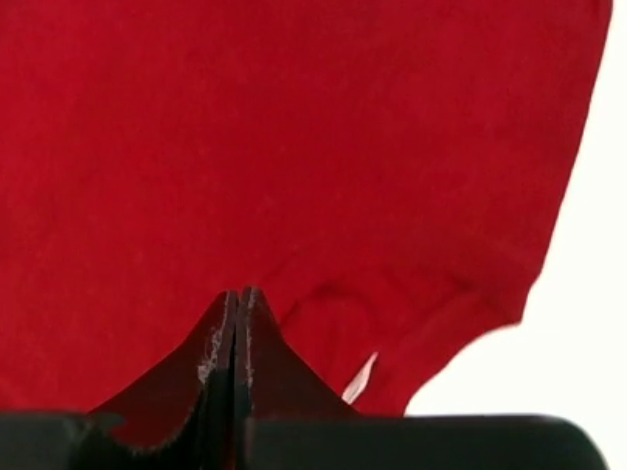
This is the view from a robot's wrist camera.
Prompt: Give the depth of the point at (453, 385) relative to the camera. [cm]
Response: 30.9

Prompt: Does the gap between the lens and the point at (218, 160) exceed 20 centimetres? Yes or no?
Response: Yes

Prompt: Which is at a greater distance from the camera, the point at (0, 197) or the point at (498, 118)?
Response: point at (0, 197)

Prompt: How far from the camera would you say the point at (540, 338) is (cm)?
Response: 29.5

